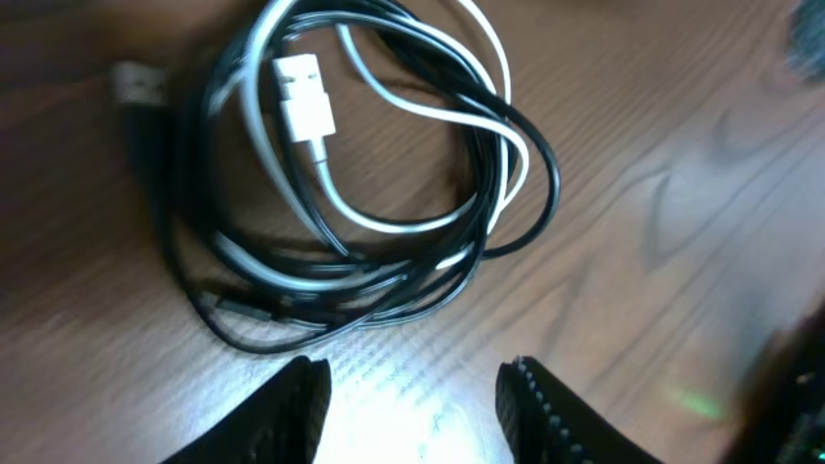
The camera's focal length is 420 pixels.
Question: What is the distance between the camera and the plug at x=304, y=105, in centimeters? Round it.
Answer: It's roughly 15 centimeters from the lens.

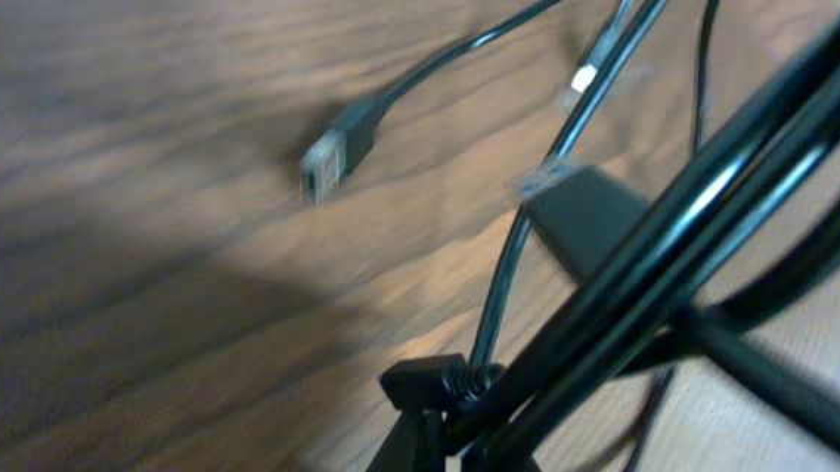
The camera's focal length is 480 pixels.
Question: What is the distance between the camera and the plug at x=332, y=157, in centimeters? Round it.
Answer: It's roughly 14 centimeters from the lens.

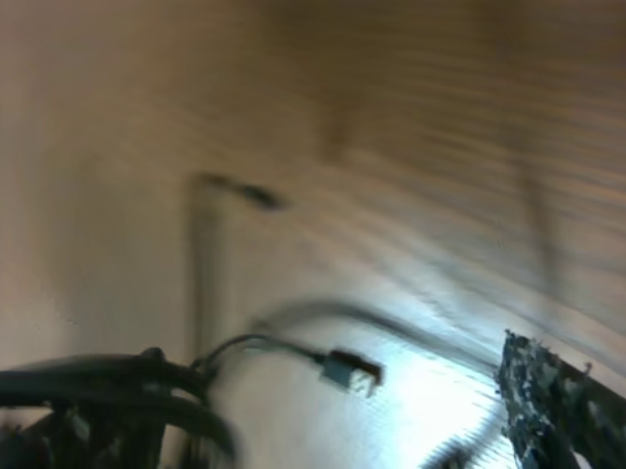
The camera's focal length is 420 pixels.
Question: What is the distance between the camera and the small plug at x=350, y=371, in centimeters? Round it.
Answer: It's roughly 25 centimeters from the lens.

